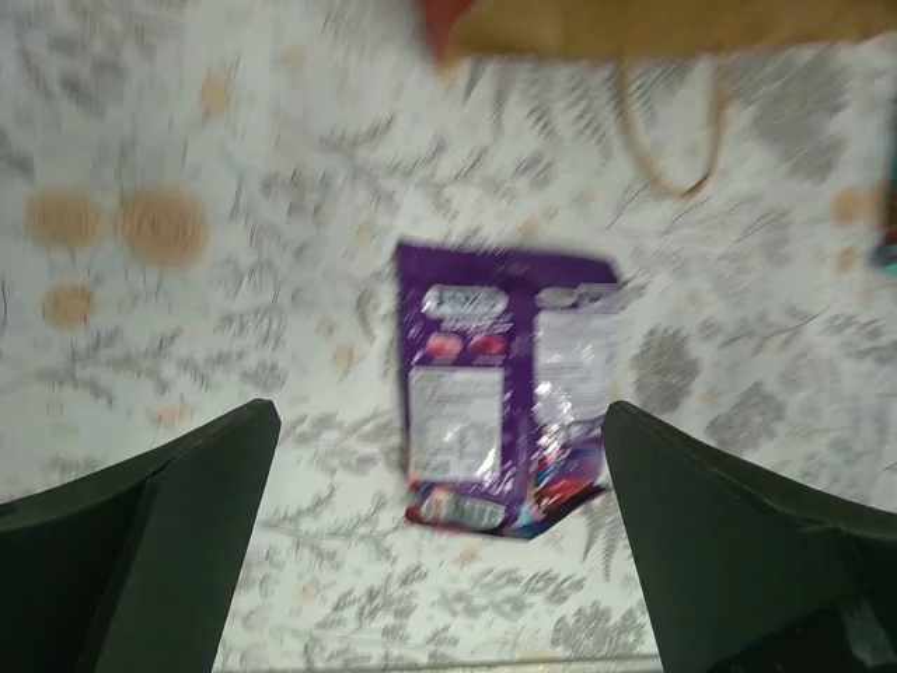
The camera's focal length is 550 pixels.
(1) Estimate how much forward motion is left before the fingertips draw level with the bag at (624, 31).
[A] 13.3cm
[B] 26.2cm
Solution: B
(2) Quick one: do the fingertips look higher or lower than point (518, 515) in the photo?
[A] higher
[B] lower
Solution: A
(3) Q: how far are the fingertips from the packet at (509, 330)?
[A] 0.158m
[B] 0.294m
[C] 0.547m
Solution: A
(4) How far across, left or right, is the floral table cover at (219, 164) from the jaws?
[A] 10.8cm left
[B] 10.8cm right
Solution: A
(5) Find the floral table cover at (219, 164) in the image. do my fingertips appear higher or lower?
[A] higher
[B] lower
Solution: B
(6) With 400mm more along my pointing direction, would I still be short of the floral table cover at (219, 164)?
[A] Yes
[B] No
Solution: B
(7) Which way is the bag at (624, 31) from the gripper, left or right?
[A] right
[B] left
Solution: A
